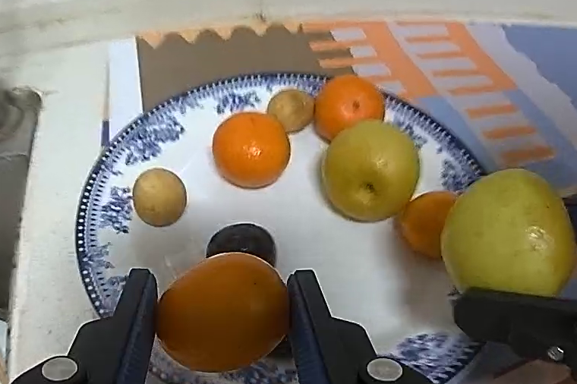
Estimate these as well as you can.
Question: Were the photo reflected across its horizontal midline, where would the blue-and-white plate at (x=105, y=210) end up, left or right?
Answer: Left.

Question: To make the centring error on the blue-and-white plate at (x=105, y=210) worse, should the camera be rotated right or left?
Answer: Right.

